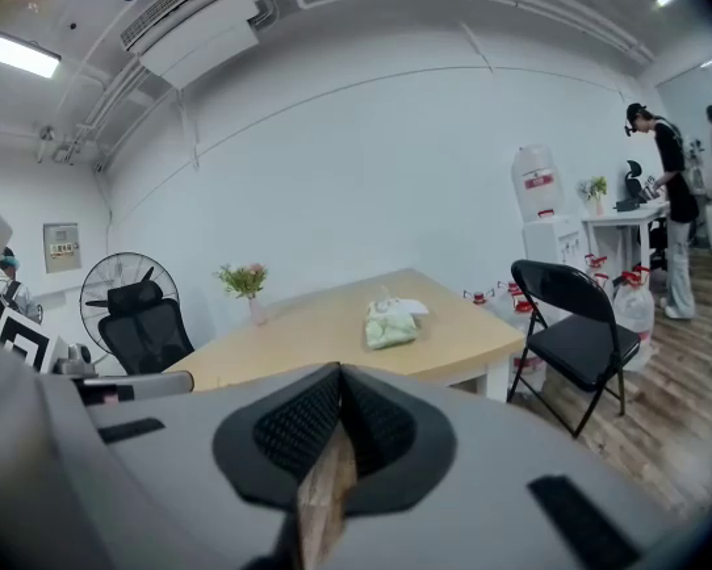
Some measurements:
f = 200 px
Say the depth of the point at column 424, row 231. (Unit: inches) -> Approx. 47.0 in.
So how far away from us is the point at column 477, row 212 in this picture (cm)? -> Approx. 113.9 cm.
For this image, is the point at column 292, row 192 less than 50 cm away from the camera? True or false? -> False.
